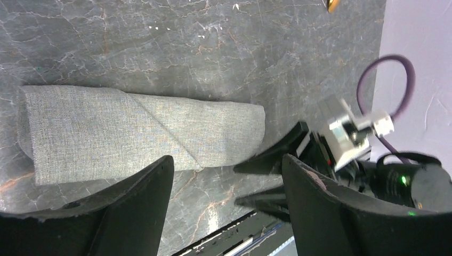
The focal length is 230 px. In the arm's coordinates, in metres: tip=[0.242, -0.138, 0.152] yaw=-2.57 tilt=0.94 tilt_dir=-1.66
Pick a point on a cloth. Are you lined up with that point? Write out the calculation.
Cloth: at (96, 132)
Spot straight below the gripper: (154, 130)
Offset right in the picture: about -0.054 m
Offset up in the picture: about 0.006 m
Picture right, in the arm's axes = (cos(yaw), sin(yaw)) = (cos(-2.57), sin(-2.57)) = (-0.841, -0.541)
Picture up, in the arm's axes = (-sin(yaw), cos(yaw)) = (0.541, -0.841)
Move = offset right * picture right + offset up * picture up = -0.054 * (-0.841, -0.541) + 0.006 * (0.541, -0.841) = (0.049, 0.024) m
New position = tip + move = (0.242, -0.138) + (0.049, 0.024) = (0.291, -0.114) m
Distance to move = sqrt(0.049^2 + 0.024^2) = 0.055 m
Lined up (within 0.02 m)? 0.055 >= 0.02, so no
